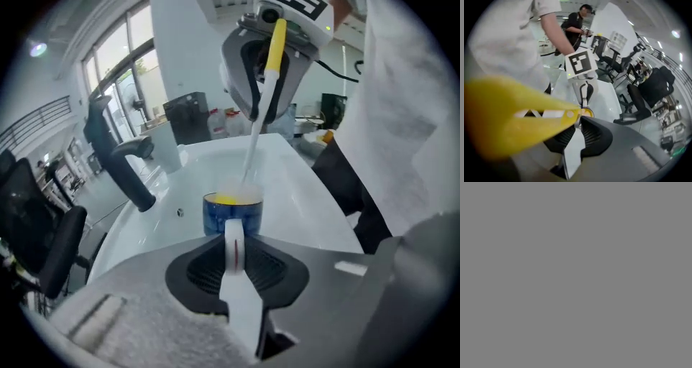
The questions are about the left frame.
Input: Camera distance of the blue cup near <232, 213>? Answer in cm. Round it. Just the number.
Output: 11
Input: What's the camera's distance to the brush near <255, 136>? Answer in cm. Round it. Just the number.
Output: 11
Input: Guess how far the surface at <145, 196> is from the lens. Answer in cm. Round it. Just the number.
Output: 17
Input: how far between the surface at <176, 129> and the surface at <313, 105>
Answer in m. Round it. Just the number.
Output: 2.76
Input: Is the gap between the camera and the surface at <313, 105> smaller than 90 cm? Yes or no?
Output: no
